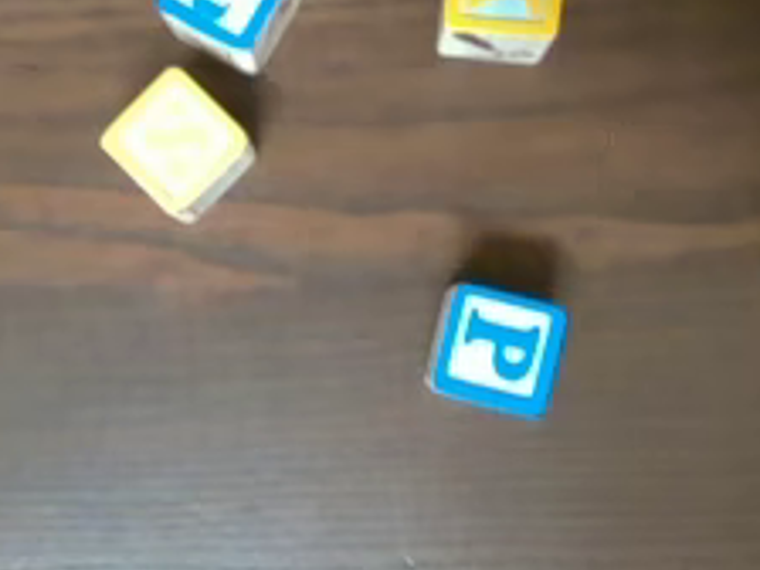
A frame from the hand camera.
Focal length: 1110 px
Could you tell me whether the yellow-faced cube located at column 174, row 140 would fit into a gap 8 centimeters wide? yes
